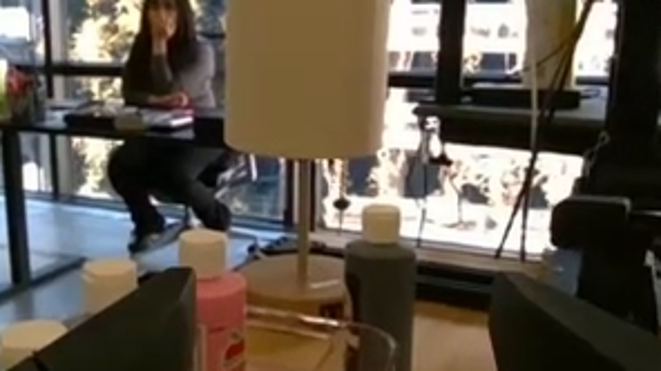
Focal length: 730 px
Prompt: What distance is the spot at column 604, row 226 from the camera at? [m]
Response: It's 0.414 meters away.

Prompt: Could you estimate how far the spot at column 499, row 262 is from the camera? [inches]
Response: Roughly 33.9 inches from the viewpoint.

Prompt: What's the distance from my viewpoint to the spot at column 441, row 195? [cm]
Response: Around 320.3 centimeters.

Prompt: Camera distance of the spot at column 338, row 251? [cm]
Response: Maybe 87.7 centimeters.

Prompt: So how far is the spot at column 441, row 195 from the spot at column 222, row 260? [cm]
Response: Around 284.1 centimeters.

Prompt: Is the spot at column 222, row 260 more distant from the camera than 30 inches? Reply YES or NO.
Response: NO

